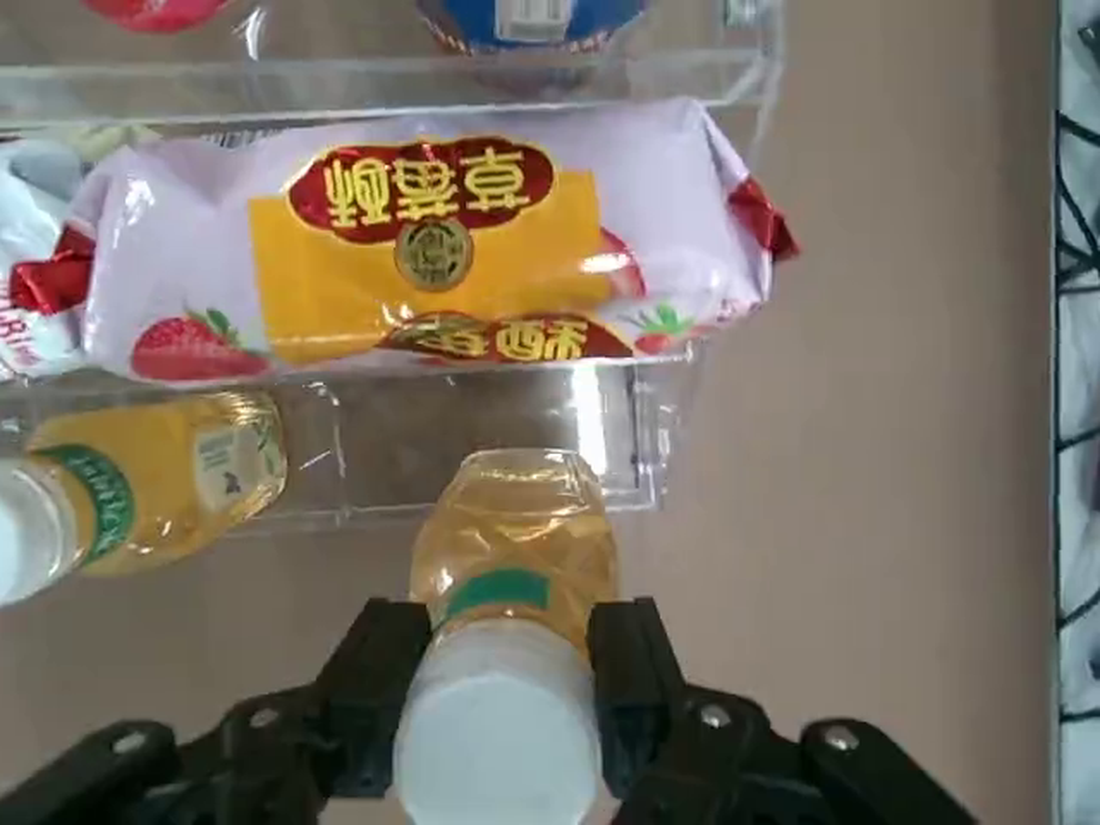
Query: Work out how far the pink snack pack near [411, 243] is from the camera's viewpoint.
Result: 0.156 metres
